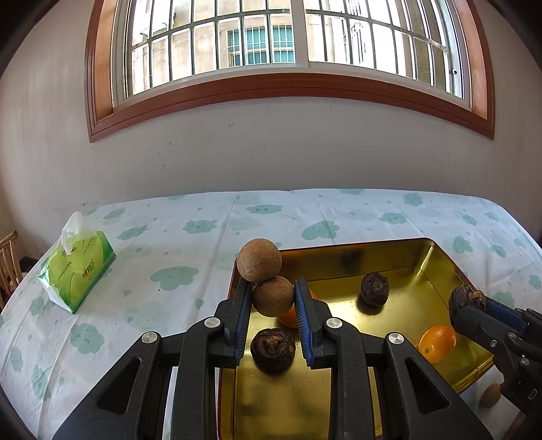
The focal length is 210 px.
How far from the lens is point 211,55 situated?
1.840 feet

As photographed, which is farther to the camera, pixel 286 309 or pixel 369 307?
pixel 369 307

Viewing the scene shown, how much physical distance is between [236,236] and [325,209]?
0.175m

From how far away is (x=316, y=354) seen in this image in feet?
0.223

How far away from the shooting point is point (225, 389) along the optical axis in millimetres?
103

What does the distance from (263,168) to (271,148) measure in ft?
0.204

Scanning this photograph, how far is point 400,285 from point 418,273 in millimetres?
40

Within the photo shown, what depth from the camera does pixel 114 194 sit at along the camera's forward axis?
626mm

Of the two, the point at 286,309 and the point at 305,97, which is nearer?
the point at 286,309

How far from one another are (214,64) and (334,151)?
22.30 inches

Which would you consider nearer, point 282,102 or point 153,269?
point 153,269

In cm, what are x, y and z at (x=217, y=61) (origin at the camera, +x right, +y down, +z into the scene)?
(-20.5, -63.3, 57.6)

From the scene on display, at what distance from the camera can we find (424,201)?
0.403 m

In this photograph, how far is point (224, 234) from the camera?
332 millimetres

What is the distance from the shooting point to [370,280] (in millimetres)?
197

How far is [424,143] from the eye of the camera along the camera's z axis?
0.480 meters

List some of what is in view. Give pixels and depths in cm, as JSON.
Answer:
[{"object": "tablecloth", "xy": [189, 237], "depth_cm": 32.9}, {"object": "gold tray", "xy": [423, 260], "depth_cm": 21.8}]

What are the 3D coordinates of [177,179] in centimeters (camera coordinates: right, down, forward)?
(-29.6, -15.6, 59.2)
